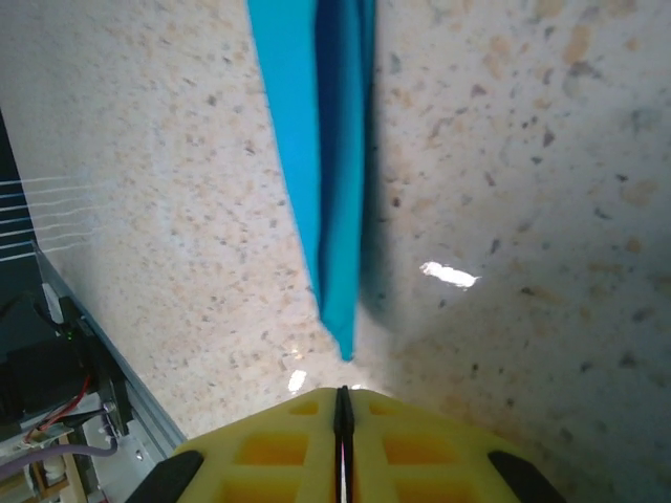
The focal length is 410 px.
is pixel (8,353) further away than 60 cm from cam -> no
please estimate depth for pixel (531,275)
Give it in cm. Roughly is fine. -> 7 cm
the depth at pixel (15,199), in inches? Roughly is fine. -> 23 in
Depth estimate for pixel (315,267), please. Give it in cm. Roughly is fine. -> 9 cm
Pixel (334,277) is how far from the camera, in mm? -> 88 mm
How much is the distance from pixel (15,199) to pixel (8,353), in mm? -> 312 mm
